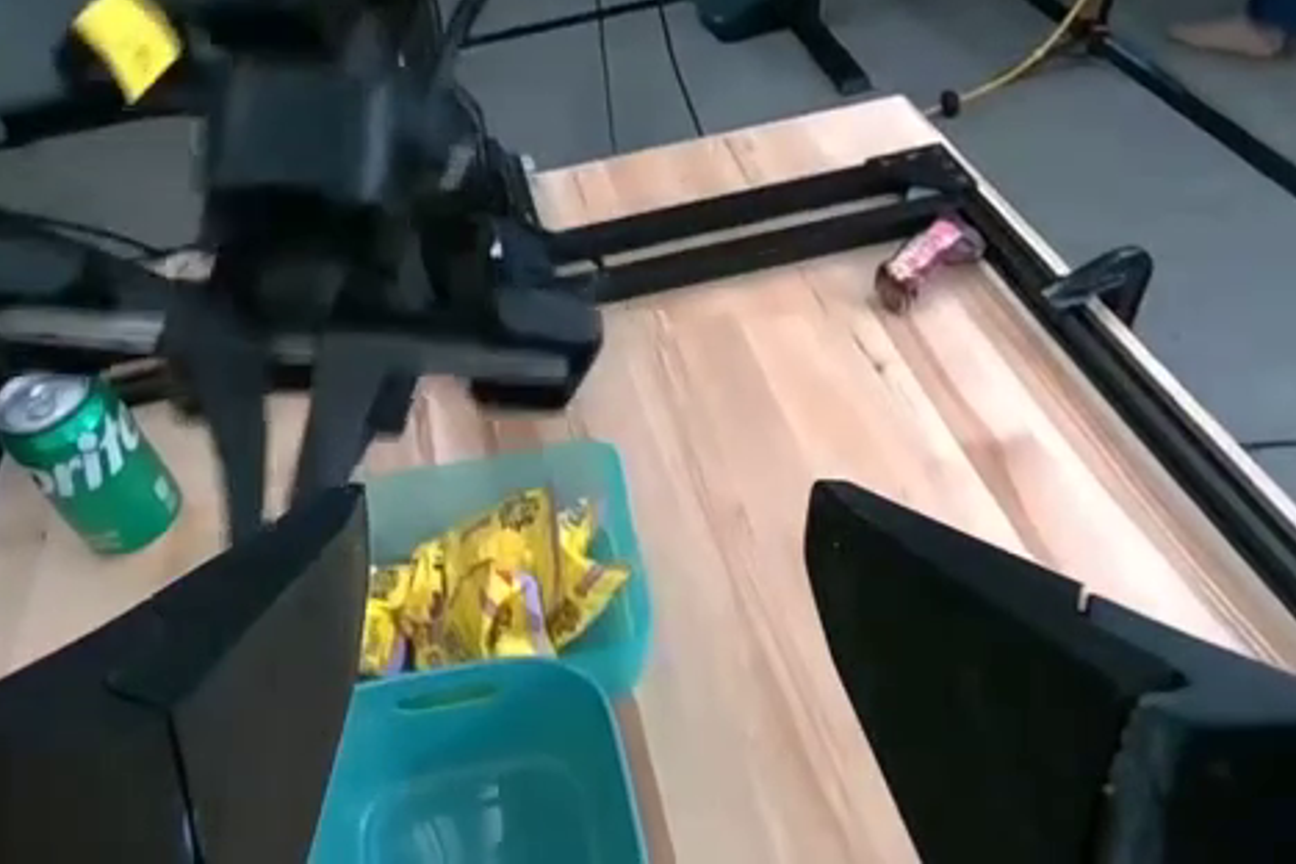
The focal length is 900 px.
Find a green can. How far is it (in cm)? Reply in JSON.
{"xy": [70, 433], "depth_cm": 49.4}
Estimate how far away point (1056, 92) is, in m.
2.21
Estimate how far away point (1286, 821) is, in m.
0.05
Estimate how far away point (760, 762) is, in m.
0.42
